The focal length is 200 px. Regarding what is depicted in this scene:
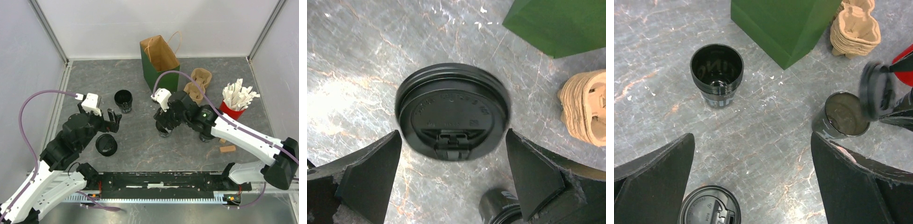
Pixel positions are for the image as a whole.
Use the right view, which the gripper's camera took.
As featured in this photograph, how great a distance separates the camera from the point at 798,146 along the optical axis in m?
0.429

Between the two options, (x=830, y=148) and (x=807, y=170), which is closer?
(x=830, y=148)

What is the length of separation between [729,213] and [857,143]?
31.6 centimetres

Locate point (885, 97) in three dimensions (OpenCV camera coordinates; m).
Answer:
(0.176, -0.021, 0.298)

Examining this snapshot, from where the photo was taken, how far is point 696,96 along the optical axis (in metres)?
0.432

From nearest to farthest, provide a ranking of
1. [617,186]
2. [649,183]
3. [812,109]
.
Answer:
1. [617,186]
2. [649,183]
3. [812,109]

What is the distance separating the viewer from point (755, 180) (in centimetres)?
38.8

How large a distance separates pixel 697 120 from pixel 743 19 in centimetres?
27.3

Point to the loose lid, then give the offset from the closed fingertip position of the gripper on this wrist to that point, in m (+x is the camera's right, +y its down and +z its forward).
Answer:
(709, 207), offset (-0.073, 0.126, 0.152)

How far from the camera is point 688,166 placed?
0.131 m

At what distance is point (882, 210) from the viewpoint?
6.8cm

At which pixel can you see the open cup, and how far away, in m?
(716,74), 0.412 m

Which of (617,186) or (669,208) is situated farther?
(669,208)

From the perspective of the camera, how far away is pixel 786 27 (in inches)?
15.89

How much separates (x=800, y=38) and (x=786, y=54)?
6.4cm

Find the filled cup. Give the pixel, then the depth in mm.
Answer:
[841, 118], 419 mm

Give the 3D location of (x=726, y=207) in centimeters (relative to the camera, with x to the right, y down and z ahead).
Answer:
(-5.6, 14.5, 30.3)

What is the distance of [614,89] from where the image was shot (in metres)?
0.406

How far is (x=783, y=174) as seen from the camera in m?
0.401

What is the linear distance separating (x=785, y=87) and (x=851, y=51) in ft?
0.602
